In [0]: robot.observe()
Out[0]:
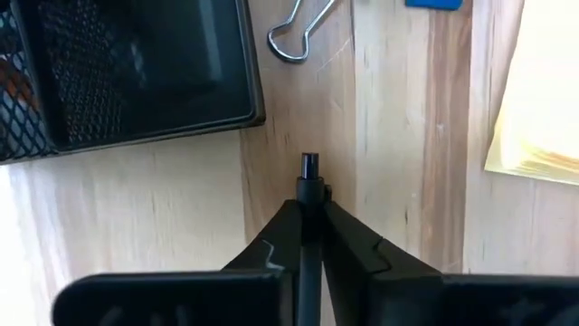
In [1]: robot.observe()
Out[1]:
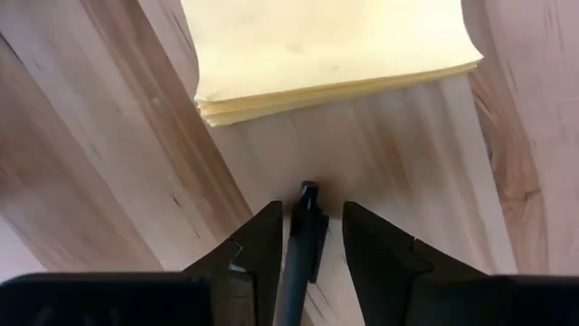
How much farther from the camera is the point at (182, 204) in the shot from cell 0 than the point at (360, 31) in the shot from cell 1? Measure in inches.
0.9in
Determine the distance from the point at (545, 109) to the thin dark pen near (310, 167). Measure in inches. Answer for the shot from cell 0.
about 3.5in
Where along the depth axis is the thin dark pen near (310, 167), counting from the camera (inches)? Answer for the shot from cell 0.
about 4.0in
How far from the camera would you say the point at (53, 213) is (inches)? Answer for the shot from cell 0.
about 4.2in
